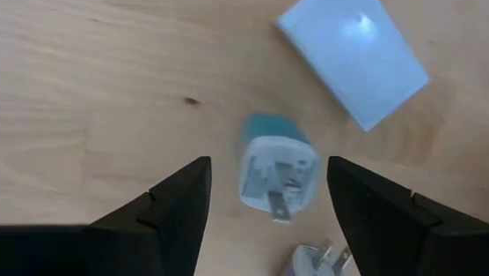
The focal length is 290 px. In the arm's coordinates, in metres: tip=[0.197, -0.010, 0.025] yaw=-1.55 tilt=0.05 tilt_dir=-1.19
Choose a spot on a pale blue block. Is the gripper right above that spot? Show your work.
Pale blue block: pixel (352, 42)
Where the gripper would land: (265, 159)
Gap right in the picture ≈ 0.038 m
Gap up in the picture ≈ 0.044 m
Picture right, in the arm's axes = (cos(yaw), sin(yaw)) = (cos(-1.55), sin(-1.55)) = (0.021, -1.000)
Picture up, in the arm's axes = (-sin(yaw), cos(yaw)) = (1.000, 0.021)
Move = gap right × picture right + gap up × picture up = 0.038 × (0.021, -1.000) + 0.044 × (1.000, 0.021) = (0.045, -0.037) m
New position = tip + move = (0.197, -0.010) + (0.045, -0.037) = (0.242, -0.047) m
Distance to move = √(0.045² + (-0.037)²) = 0.058 m
Lined up (within 0.02 m)? 0.058 ≥ 0.02, so no
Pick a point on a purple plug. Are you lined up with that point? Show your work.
Purple plug: pixel (315, 258)
Where the gripper would land: (265, 159)
Gap right in the picture ≈ 0.037 m
Gap up in the picture ≈ -0.086 m
Picture right, in the arm's axes = (cos(yaw), sin(yaw)) = (cos(-1.55), sin(-1.55)) = (0.021, -1.000)
Picture up, in the arm's axes = (-sin(yaw), cos(yaw)) = (1.000, 0.021)
Move = gap right × picture right + gap up × picture up = 0.037 × (0.021, -1.000) + (-0.086) × (1.000, 0.021) = (-0.085, -0.039) m
New position = tip + move = (0.197, -0.010) + (-0.085, -0.039) = (0.112, -0.049) m
Distance to move = √((-0.085)² + (-0.039)²) = 0.094 m
Lined up (within 0.02 m)? 0.094 ≥ 0.02, so no
